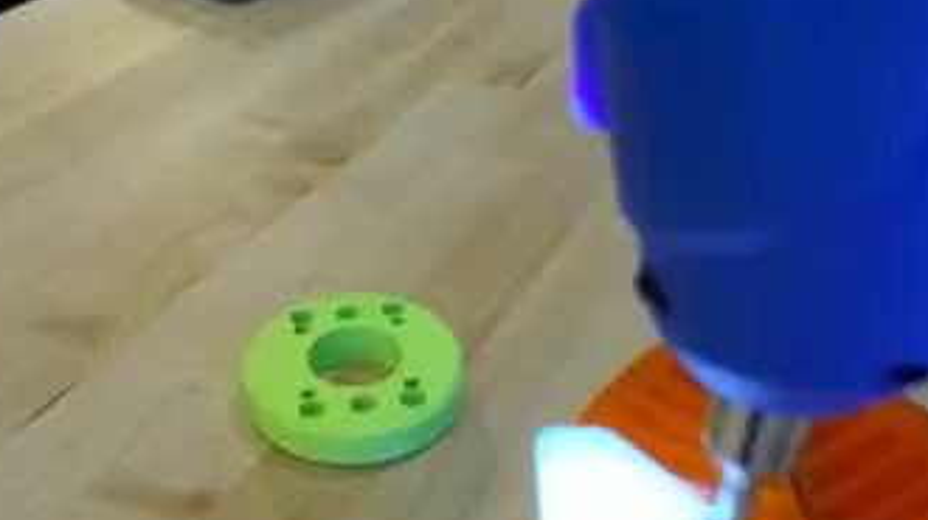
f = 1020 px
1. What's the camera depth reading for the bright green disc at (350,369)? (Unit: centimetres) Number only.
43
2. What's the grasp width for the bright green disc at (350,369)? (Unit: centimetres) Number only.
9
